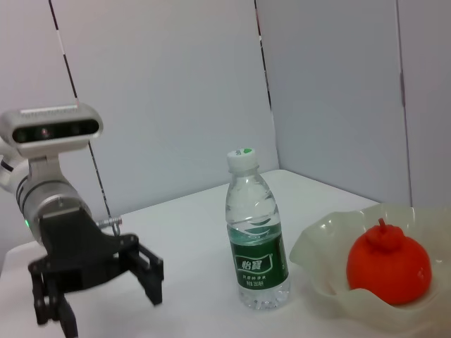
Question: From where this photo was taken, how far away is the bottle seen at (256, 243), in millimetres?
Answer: 449 millimetres

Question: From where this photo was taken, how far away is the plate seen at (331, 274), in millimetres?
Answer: 496 millimetres

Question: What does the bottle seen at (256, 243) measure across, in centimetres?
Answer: 5.8 centimetres

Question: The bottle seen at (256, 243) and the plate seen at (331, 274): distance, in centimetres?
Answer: 11.0 centimetres

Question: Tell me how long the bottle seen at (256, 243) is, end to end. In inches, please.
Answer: 7.1 inches

